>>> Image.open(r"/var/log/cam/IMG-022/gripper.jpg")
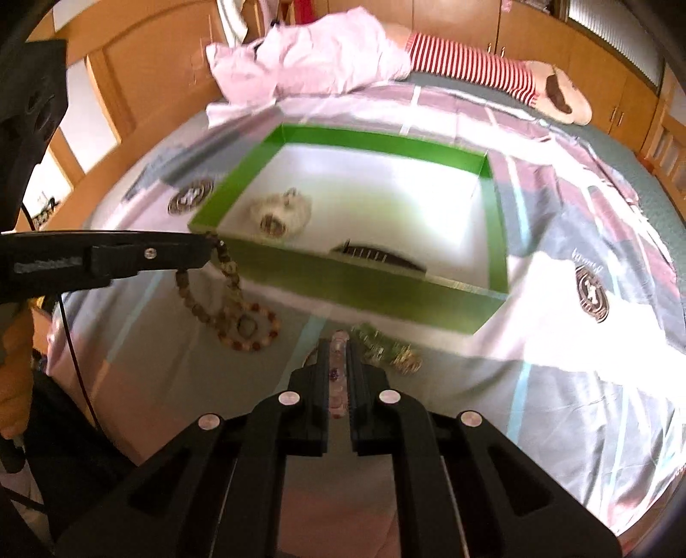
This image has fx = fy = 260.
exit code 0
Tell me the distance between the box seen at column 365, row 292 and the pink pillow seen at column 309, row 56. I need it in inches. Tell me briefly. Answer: About 25.2 inches apart.
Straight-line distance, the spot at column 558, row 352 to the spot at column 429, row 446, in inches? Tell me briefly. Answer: About 9.6 inches apart.
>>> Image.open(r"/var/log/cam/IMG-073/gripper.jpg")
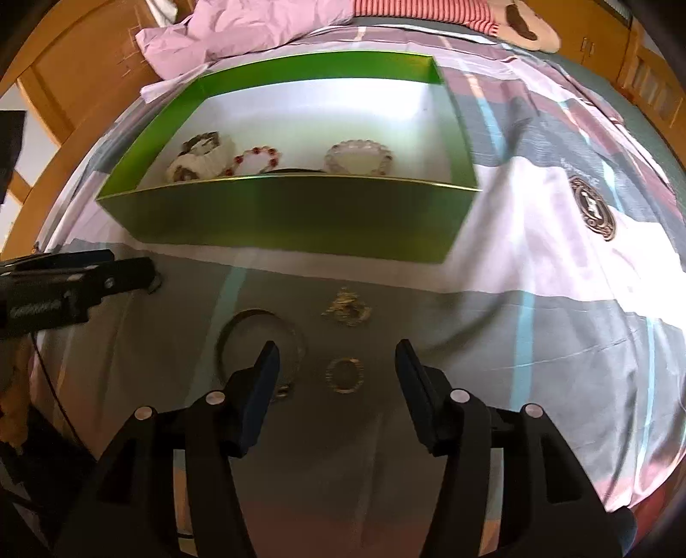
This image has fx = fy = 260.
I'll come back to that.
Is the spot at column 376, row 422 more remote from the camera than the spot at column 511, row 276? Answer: nope
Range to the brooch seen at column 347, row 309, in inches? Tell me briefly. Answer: Estimated at 6.1 inches.
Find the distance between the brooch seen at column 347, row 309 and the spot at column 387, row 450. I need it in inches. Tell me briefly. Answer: Approximately 3.4 inches.
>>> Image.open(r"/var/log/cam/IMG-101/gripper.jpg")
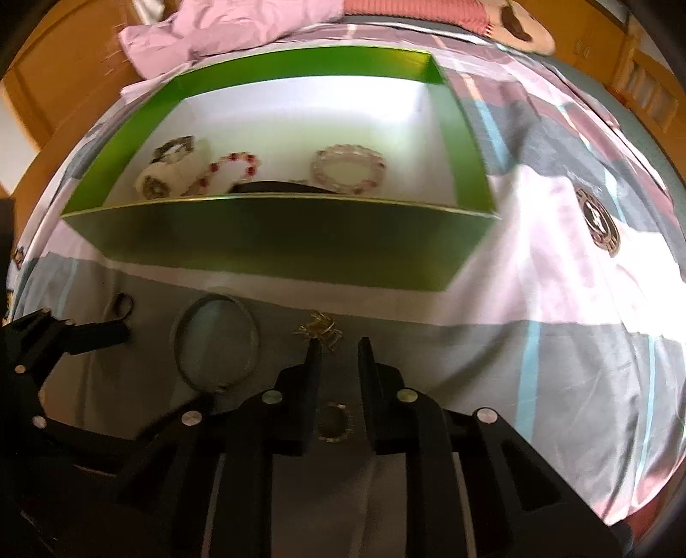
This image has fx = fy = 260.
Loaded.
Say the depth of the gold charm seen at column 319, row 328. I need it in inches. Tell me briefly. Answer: Close to 5.5 inches.
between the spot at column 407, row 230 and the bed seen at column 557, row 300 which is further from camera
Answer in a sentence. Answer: The bed seen at column 557, row 300 sits farther back.
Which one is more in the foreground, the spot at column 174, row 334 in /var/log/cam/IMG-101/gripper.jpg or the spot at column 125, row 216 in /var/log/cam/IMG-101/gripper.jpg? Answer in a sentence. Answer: The nearer one is the spot at column 125, row 216 in /var/log/cam/IMG-101/gripper.jpg.
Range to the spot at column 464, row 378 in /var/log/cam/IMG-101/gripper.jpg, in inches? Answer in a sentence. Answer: Its depth is about 4.9 inches.
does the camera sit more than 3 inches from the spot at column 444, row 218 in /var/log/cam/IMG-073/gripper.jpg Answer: yep
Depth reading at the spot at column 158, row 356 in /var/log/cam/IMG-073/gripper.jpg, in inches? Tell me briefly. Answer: Depth: 6.2 inches.
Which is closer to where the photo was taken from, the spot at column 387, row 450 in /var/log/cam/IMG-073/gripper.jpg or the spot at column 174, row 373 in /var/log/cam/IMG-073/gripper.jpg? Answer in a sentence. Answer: The spot at column 387, row 450 in /var/log/cam/IMG-073/gripper.jpg is in front.
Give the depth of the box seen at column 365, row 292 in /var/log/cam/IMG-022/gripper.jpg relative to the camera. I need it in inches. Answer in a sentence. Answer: The box seen at column 365, row 292 in /var/log/cam/IMG-022/gripper.jpg sits about 8.2 inches away.
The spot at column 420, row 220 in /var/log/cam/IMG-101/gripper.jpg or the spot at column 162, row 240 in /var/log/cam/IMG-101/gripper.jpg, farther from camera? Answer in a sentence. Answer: The spot at column 162, row 240 in /var/log/cam/IMG-101/gripper.jpg is further away.
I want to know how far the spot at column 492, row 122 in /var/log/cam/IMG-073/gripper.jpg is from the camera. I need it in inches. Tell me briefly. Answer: Roughly 9.1 inches.
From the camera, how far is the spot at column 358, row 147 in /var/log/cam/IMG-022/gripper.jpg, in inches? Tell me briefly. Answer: Maybe 12.2 inches.
